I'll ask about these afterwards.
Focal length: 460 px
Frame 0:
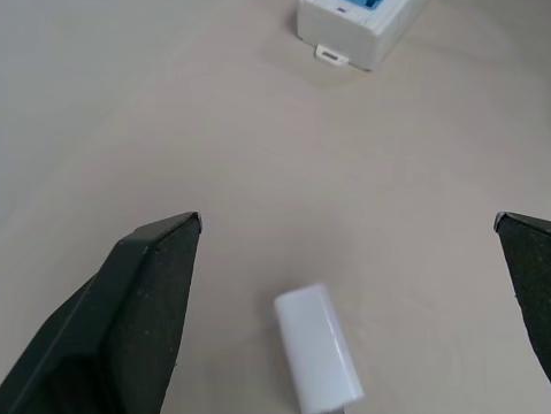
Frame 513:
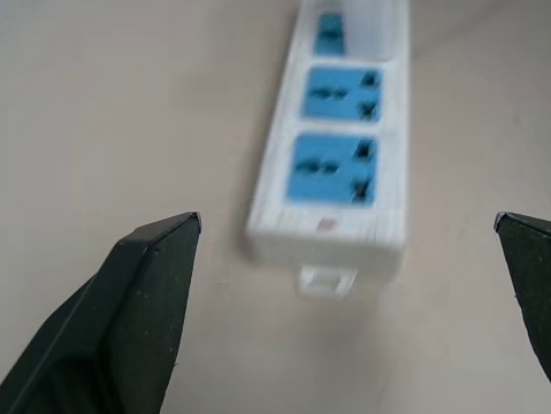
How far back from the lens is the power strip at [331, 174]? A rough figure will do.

7 in.

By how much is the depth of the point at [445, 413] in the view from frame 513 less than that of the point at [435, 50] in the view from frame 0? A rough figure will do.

5 in.

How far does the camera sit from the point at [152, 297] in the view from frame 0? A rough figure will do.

3 in.

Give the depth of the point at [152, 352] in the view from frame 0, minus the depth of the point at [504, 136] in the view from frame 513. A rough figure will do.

-6 in.

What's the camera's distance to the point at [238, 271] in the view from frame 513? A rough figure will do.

8 in.

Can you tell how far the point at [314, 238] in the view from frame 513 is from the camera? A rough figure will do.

7 in.

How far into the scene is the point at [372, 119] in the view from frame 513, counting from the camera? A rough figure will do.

8 in.

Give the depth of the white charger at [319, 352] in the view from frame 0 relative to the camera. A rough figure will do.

7 in.

